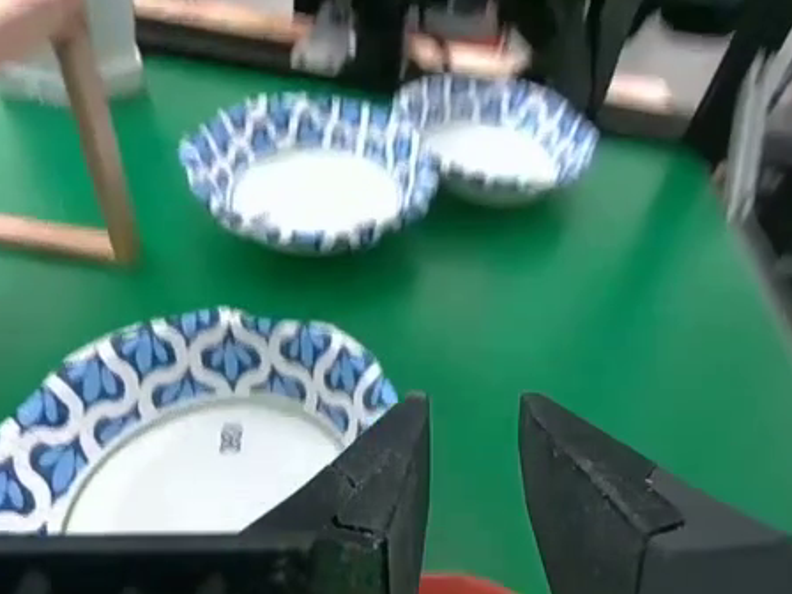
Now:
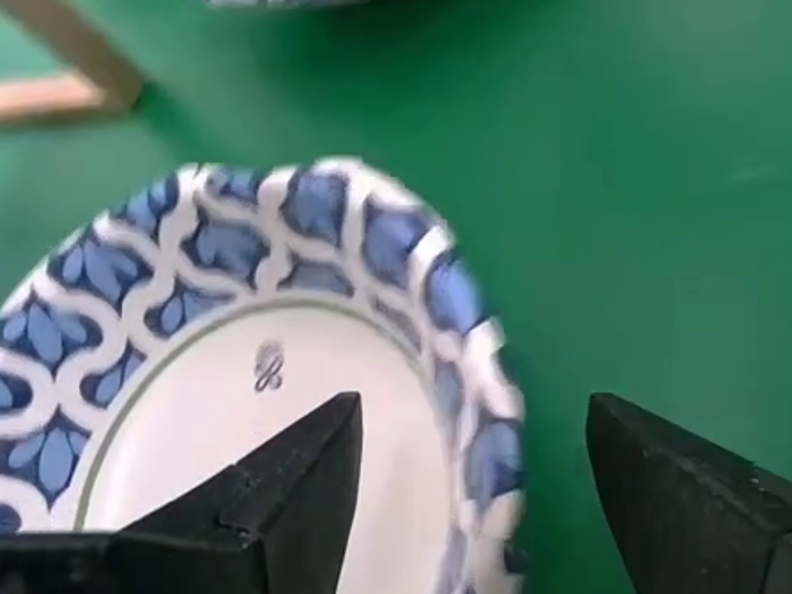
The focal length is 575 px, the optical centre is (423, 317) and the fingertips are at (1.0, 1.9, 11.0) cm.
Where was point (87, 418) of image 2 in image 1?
[90, 448]
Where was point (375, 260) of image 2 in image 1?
[333, 378]
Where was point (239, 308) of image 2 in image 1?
[216, 400]
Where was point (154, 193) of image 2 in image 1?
[201, 316]
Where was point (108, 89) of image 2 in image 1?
[117, 250]
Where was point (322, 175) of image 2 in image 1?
[316, 329]
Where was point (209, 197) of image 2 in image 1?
[240, 326]
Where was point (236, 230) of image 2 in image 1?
[244, 350]
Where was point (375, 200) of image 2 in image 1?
[346, 347]
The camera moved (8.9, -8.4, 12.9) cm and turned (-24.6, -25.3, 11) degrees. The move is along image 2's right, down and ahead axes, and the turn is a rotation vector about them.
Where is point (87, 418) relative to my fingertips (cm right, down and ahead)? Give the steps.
In image 1: (90, 448)
Lens distortion: small
Without the rotation = (90, 448) rotated by (24.6, 25.3, -11) degrees = (383, 224)
Shift in x = 383 - 87 = 296 px
Pixels from centre = 383 - 423 = -40 px
Depth = (focal length · move right - pixels from centre · move ahead) / shift = (575 · 8.9 - (-40) · 12.9) / 296 = (5117.5 - (-516)) / 296 = 5633.5 / 296 = 19.0 cm
Right of the camera = (x - centre x) · depth / focal length = (87 - 423) · 19.0 / 575 = -11.1 cm
Down from the camera = (y - centre y) · depth / focal length = (418 - 317) · 19.0 / 575 = 3.3 cm
From the fingertips = (right, down, depth) - fingertips = (-11.1, 3.3, 19.0) - (1.0, 1.9, 11.0) = (-12.1, 1.4, 8.0) cm
Between the fingers? no
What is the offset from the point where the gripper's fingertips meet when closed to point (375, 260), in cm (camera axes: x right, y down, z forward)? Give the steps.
In image 1: (333, 378)
Lens distortion: small
Without the rotation = (333, 378) rotated by (24.6, 25.3, -11) degrees = (585, 110)
Shift in x = 585 - 375 = 210 px
Pixels from centre = 585 - 423 = 162 px
Depth = (focal length · move right - pixels from centre · move ahead) / shift = (575 · 8.9 - 162 · 12.9) / 210 = (5117.5 - 2089.8) / 210 = 3027.7 / 210 = 14.4 cm
Right of the camera = (x - centre x) · depth / focal length = (375 - 423) · 14.4 / 575 = -1.2 cm
Down from the camera = (y - centre y) · depth / focal length = (260 - 317) · 14.4 / 575 = -1.4 cm
From the fingertips = (right, down, depth) - fingertips = (-1.2, -1.4, 14.4) - (1.0, 1.9, 11.0) = (-2.2, -3.3, 3.4) cm
Between the fingers? no
